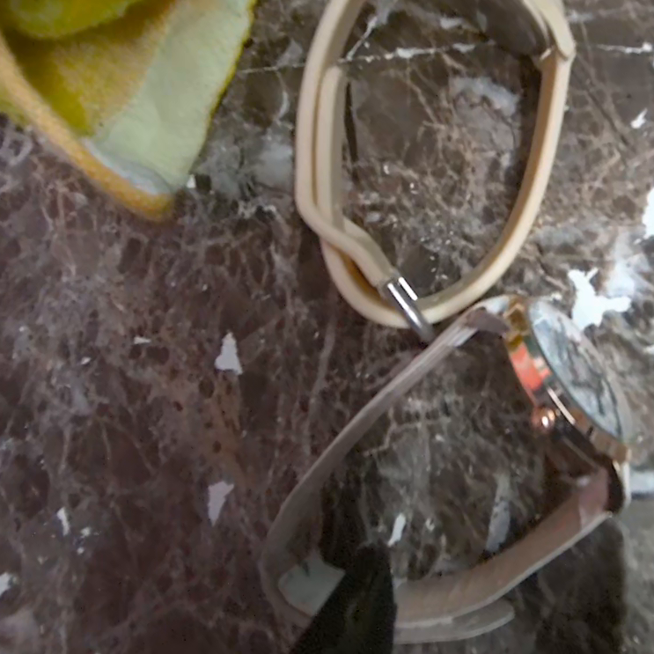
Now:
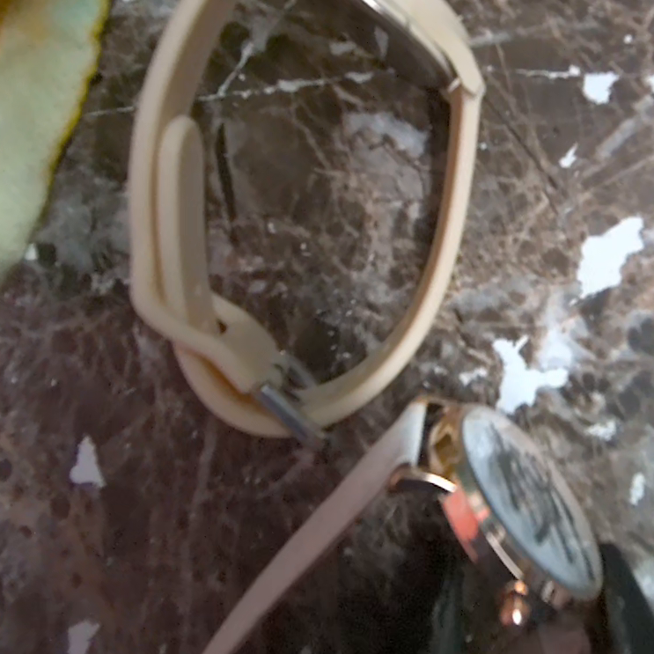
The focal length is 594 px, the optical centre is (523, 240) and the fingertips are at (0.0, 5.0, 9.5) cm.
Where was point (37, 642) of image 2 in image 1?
[184, 496]
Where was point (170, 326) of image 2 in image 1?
[320, 225]
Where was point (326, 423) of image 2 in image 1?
[430, 321]
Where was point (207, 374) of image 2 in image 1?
[345, 269]
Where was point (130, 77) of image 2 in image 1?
[276, 41]
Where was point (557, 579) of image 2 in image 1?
[599, 426]
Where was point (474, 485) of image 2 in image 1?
[539, 353]
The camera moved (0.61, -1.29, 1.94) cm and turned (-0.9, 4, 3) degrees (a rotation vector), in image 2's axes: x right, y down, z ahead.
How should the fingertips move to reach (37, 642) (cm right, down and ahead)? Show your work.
In image 1: (184, 496)
Lens distortion: small
Corrected for the turn = (184, 496) rotated by (0.9, -4, -3) degrees = (144, 515)
Disparity in y = 515 - 642 = -127 px
Pixels from centre = 515 - 240 = 275 px
Depth = (focal length × move down - pixels from centre × move ahead) / disparity = (594 × (-1.29) - 275 × 1.94) / (-127) = (-766.26 - 533.5) / (-127) = -1299.76 / (-127) = 10.2 cm
Right of the camera ≈ -8.4 cm
Down from the camera ≈ 6.5 cm
From the fingertips = (right, down, depth) - fingertips = (-8.4, 6.5, 10.2) - (0.0, 5.0, 9.5) = (-8.4, 1.5, 0.7) cm
If I closed now, would that point be between the fingertips? no
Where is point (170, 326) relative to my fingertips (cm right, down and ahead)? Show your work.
In image 1: (320, 225)
Lens distortion: small
Corrected for the turn = (320, 225) rotated by (0.9, -4, -3) degrees = (272, 227)
Disparity in x = 272 - 170 = 102 px
Pixels from centre = 272 - 523 = -251 px
Depth = (focal length × move right - pixels from centre × move ahead) / disparity = (594 × 0.61 - (-251) × 1.94) / 102 = (362.34 - (-486.94)) / 102 = 849.28 / 102 = 8.3 cm
Right of the camera = (x - centre x) × depth / focal length = (170 - 523) × 8.3 / 594 = -4.9 cm
Down from the camera = (y - centre y) × depth / focal length = (326 - 240) × 8.3 / 594 = 1.2 cm
From the fingertips = (right, down, depth) - fingertips = (-4.9, 1.2, 8.3) - (0.0, 5.0, 9.5) = (-4.9, -3.8, -1.2) cm
If I closed now, would that point be between the fingertips? no
